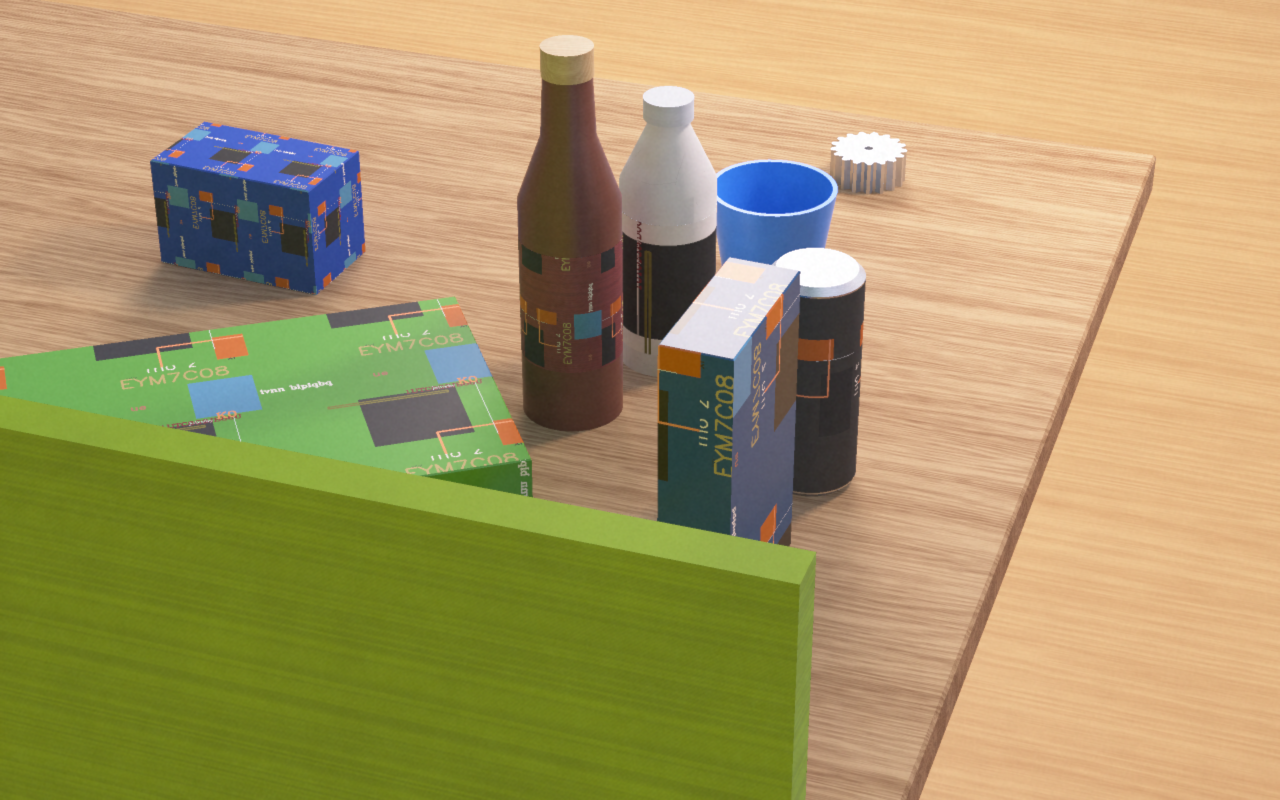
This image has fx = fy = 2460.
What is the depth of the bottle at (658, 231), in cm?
145.5
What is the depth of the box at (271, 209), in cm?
158.6
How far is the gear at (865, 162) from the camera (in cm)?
173.8
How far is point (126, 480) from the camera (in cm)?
88.3
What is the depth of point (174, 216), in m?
1.605
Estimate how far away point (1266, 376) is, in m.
2.737
